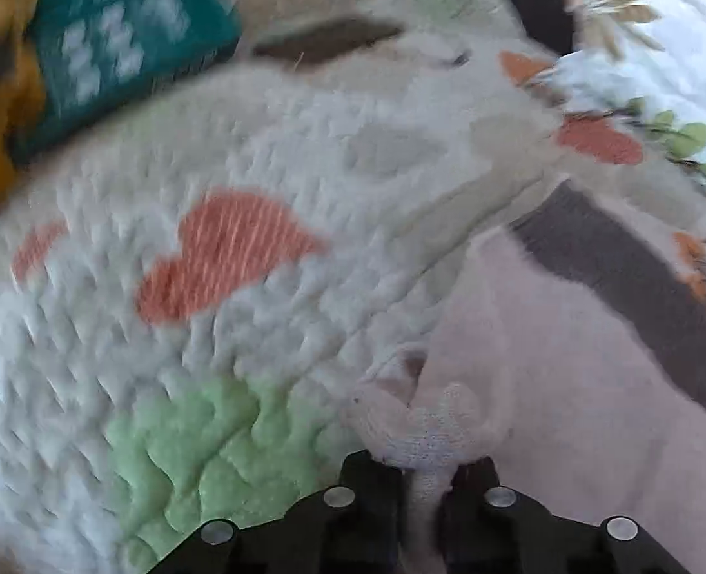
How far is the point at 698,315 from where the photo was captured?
162 mm

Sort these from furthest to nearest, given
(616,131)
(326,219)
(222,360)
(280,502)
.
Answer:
(616,131), (326,219), (222,360), (280,502)

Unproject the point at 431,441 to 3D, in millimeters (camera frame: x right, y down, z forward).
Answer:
(18, 36, 87)

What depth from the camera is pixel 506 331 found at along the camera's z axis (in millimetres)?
150

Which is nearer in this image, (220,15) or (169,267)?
(169,267)

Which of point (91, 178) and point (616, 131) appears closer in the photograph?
point (91, 178)

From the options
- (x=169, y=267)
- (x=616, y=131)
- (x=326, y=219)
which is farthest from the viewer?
(x=616, y=131)

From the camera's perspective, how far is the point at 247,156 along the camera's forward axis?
0.236 metres

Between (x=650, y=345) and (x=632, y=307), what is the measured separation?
0.022m

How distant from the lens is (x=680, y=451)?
0.377ft

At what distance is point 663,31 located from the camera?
0.240 meters

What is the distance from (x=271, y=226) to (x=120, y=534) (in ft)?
0.523

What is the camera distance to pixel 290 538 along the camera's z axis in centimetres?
6.4

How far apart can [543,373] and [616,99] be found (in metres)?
0.320

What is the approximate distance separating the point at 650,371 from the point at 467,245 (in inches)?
4.48

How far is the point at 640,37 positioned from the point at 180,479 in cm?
48.8

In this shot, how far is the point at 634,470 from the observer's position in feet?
0.376

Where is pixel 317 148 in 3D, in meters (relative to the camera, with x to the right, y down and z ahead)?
(-0.024, -0.089, 0.244)

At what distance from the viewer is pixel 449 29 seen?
410 mm

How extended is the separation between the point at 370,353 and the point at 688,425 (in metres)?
0.150

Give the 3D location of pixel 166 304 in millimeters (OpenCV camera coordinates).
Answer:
(-87, 7, 169)

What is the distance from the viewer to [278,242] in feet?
0.632

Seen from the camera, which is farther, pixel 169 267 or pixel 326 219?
pixel 326 219
